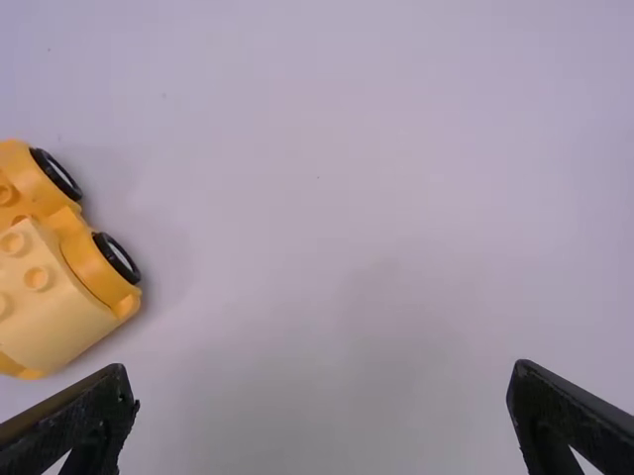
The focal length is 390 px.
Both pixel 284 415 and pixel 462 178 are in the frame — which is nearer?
pixel 284 415

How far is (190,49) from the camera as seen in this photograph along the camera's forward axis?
209 mm

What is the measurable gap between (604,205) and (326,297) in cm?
16.5

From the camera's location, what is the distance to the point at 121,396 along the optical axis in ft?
0.297

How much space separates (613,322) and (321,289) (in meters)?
0.153

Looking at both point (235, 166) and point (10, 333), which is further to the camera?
point (235, 166)

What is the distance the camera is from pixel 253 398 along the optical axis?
0.174 meters

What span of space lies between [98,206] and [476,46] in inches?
8.97

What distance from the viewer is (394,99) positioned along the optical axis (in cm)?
21.5

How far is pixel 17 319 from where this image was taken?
0.136 meters

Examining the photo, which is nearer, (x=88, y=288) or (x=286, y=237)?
(x=88, y=288)

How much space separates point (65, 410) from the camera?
0.234ft

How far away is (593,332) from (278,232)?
0.168 meters

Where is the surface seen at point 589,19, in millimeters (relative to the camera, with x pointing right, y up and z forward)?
(172, 141, 243)

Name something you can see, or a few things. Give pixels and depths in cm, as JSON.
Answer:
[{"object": "paler block", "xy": [44, 298], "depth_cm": 13.9}]

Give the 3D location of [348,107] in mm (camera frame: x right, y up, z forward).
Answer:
(16, 73, 211)

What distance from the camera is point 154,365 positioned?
0.566 ft

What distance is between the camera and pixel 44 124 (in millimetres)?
192
